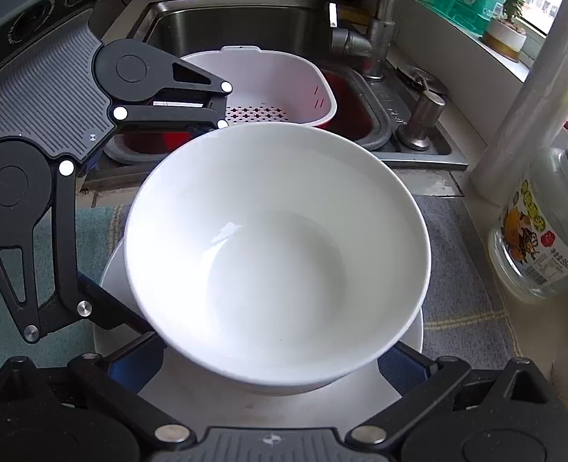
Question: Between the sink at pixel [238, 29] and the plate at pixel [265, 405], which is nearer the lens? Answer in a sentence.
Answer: Of the plate at pixel [265, 405] and the sink at pixel [238, 29], the shallower in depth is the plate.

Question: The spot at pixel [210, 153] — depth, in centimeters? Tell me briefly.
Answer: The spot at pixel [210, 153] sits 12.7 centimeters from the camera.

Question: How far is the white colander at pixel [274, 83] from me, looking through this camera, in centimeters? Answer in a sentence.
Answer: The estimated depth of the white colander at pixel [274, 83] from the camera is 44.1 centimeters.

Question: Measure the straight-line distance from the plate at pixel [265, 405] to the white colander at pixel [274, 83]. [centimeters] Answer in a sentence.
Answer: The direct distance between the plate at pixel [265, 405] and the white colander at pixel [274, 83] works out to 41.6 centimeters.

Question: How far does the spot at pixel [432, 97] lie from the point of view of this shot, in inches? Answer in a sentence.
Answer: The camera is separated from the spot at pixel [432, 97] by 12.3 inches.

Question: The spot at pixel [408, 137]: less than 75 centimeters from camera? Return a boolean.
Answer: True

